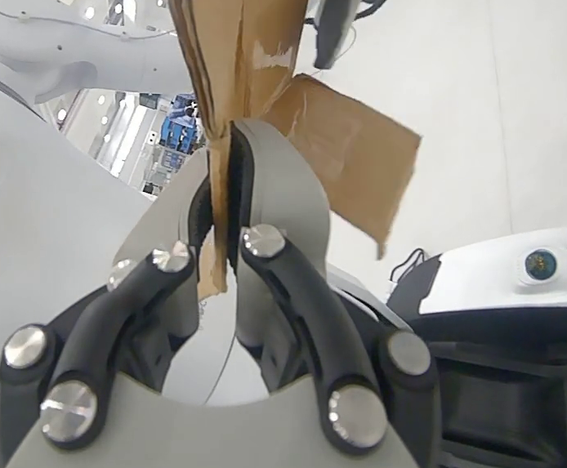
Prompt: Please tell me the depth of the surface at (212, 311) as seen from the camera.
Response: 15.3 inches

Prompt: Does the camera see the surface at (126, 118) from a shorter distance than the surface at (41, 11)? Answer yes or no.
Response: no

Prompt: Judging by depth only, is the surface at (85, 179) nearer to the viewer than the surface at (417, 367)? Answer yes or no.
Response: no

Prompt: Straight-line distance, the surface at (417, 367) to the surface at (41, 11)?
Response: 19.0 inches

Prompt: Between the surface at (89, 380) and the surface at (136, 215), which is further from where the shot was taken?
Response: the surface at (136, 215)

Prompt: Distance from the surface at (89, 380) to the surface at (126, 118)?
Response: 255.9 inches

